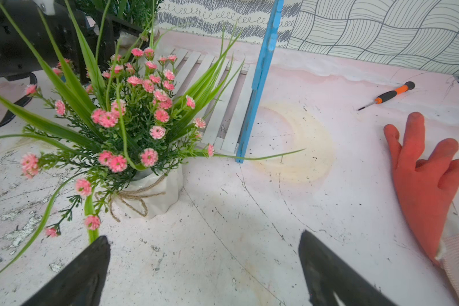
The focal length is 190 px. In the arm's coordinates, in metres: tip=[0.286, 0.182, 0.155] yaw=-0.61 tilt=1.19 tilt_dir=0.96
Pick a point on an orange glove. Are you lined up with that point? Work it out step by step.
Orange glove: pixel (427, 180)
Where the gripper would land, going straight down: (200, 284)
Offset right in the picture ≈ 0.279 m
Offset up in the picture ≈ 0.097 m
Picture right, in the arm's axes = (cos(yaw), sin(yaw)) = (cos(-0.61), sin(-0.61)) = (0.820, -0.573)
Picture up, in the arm's axes = (-sin(yaw), cos(yaw)) = (0.573, 0.820)
Move = offset right · picture right + offset up · picture up = 0.279 · (0.820, -0.573) + 0.097 · (0.573, 0.820) = (0.284, -0.080) m
New position = tip + move = (0.286, 0.182) + (0.284, -0.080) = (0.570, 0.102) m
Distance to move = √(0.284² + (-0.080)²) = 0.295 m
Lined up (within 0.02 m)? 0.295 ≥ 0.02, so no
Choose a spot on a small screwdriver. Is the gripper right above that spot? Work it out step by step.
Small screwdriver: pixel (385, 97)
Where the gripper would land, going straight down: (200, 284)
Offset right in the picture ≈ 0.337 m
Offset up in the picture ≈ 0.263 m
Picture right, in the arm's axes = (cos(yaw), sin(yaw)) = (cos(-0.61), sin(-0.61)) = (0.820, -0.573)
Picture up, in the arm's axes = (-sin(yaw), cos(yaw)) = (0.573, 0.820)
Move = offset right · picture right + offset up · picture up = 0.337 · (0.820, -0.573) + 0.263 · (0.573, 0.820) = (0.427, 0.023) m
New position = tip + move = (0.286, 0.182) + (0.427, 0.023) = (0.713, 0.205) m
Distance to move = √(0.427² + 0.023²) = 0.428 m
Lined up (within 0.02 m)? 0.428 ≥ 0.02, so no
